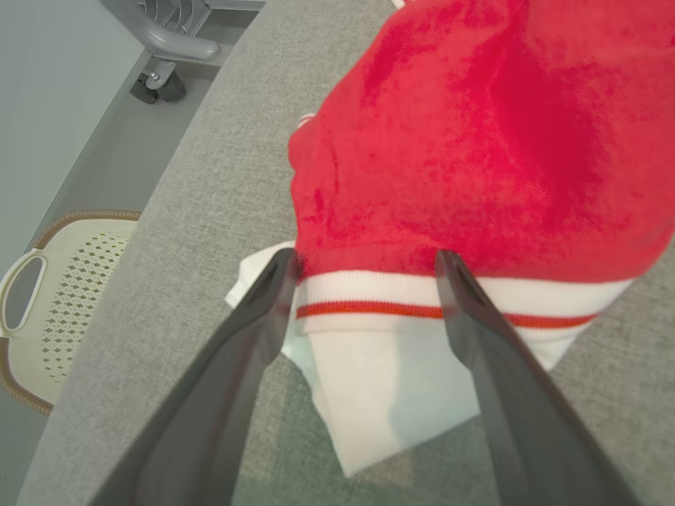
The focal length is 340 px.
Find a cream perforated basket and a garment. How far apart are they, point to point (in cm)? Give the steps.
Cream perforated basket: at (75, 281), depth ~ 49.5 cm
Garment: at (504, 140), depth ~ 10.0 cm
Offset across the image ~ 46.5 cm
Depth offset = 49.5 - 10.0 = 39.5 cm
Straight-line distance = sqrt(offset across the image**2 + depth offset**2) = sqrt(46.5**2 + 39.5**2) = 61.0 cm
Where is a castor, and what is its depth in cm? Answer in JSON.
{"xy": [159, 84], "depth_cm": 64.3}
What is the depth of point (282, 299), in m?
0.09
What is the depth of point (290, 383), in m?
0.12
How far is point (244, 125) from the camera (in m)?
0.17
